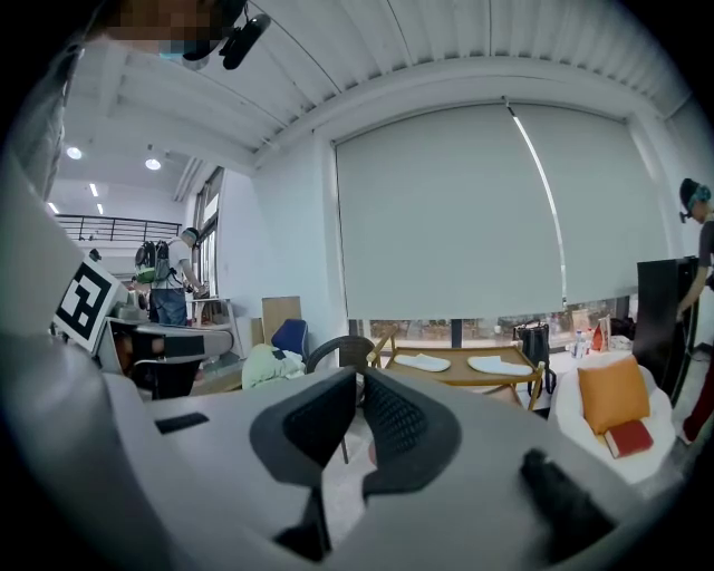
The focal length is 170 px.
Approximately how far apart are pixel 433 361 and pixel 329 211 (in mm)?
1382

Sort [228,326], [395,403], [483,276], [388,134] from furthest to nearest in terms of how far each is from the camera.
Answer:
[228,326], [388,134], [483,276], [395,403]

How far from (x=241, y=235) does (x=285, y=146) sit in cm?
129.0

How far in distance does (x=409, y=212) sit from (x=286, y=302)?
138.0 centimetres

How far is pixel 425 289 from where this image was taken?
47.19 inches

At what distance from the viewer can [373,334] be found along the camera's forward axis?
1.791 metres

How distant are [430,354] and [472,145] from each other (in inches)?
62.15

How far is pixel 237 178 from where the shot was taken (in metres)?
2.150

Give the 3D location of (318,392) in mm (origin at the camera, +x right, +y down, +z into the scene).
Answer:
(-21, 52, 74)

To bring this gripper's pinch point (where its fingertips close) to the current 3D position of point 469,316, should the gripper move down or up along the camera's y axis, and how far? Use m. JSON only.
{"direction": "down", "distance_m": 0.162}

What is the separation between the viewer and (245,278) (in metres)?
1.942

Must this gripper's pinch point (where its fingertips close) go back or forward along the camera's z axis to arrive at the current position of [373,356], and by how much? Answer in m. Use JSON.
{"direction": "forward", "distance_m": 0.522}

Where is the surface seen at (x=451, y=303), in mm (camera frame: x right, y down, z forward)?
(648, 130, 1122)

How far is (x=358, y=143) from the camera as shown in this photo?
1.390 metres

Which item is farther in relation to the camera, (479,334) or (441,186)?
(479,334)

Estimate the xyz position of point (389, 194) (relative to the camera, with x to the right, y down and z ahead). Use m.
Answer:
(0.241, -0.757, 1.288)

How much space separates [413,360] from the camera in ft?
2.540

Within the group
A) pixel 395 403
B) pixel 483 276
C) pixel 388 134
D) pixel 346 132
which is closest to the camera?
pixel 395 403

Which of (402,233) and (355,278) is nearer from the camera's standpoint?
(402,233)

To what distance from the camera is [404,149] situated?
1.207m

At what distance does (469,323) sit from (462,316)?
383mm

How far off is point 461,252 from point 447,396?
49.13 inches

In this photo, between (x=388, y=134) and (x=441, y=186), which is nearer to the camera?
(x=441, y=186)

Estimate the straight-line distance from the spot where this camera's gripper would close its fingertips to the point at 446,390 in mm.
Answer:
61

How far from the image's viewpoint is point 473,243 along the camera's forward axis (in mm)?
1039

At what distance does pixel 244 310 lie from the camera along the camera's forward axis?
1.985 m

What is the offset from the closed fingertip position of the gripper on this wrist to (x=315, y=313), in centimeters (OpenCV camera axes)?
(-38.8, 19.1, 131.4)
